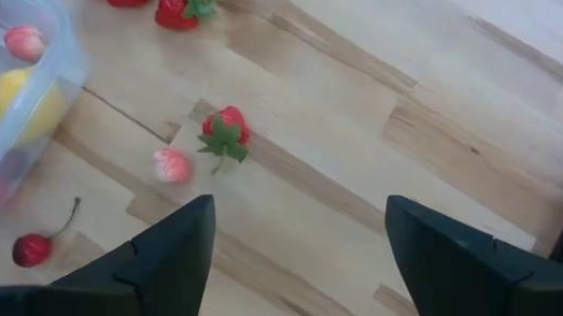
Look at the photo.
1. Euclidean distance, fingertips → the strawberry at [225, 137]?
13.6 centimeters
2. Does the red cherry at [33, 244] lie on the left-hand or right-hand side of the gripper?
Left
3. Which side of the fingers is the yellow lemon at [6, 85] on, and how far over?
Left: 18.6 centimeters
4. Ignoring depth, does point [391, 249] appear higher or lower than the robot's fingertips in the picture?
Lower
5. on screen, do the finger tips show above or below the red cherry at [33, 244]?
Above
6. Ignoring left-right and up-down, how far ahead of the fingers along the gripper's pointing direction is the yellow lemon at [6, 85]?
13.0 centimeters
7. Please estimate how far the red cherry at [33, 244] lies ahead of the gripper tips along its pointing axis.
10.2 centimeters
